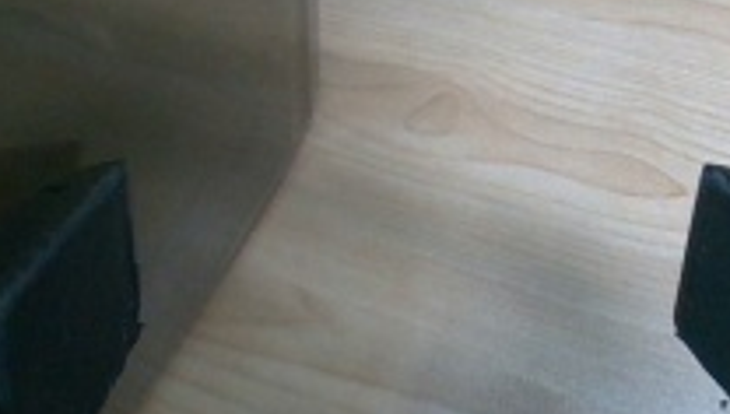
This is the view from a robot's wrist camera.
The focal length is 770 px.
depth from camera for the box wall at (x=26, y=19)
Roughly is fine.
Approximately 10 cm
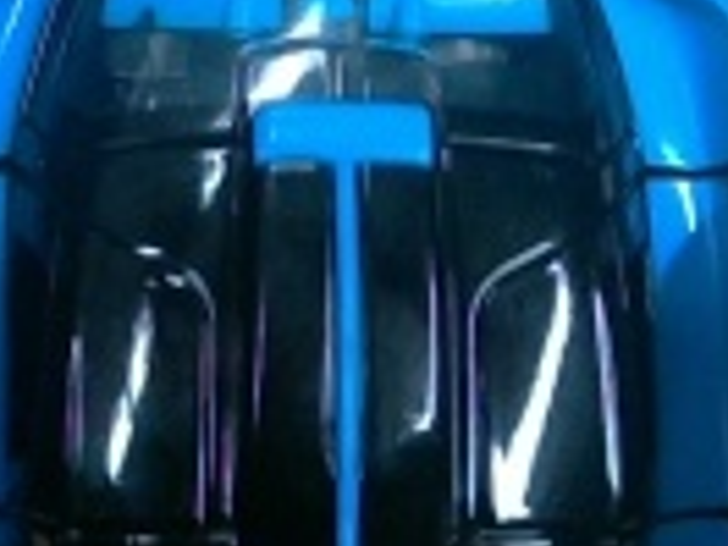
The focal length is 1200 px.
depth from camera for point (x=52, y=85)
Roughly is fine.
Approximately 9 cm
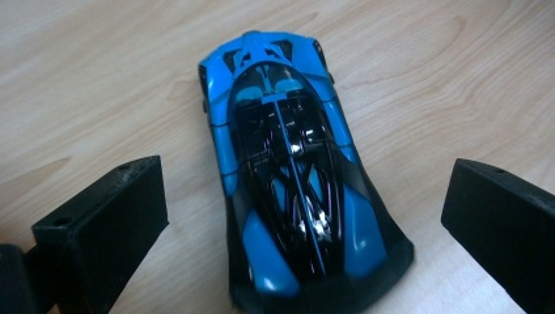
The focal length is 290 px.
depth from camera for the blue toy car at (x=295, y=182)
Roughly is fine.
Approximately 11 cm
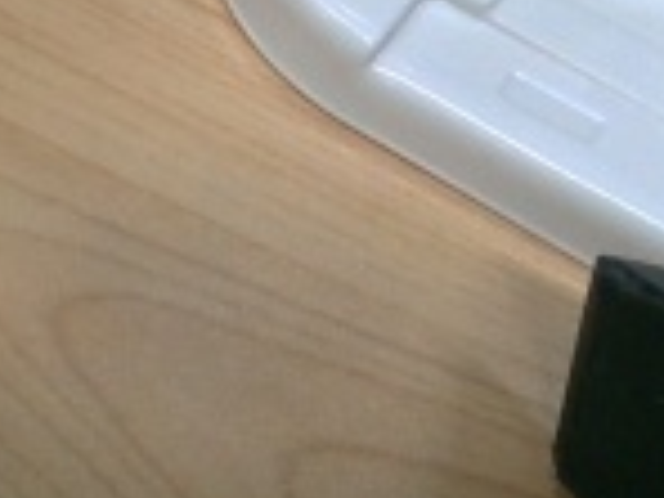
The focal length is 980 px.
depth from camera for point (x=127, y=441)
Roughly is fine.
Approximately 10 cm
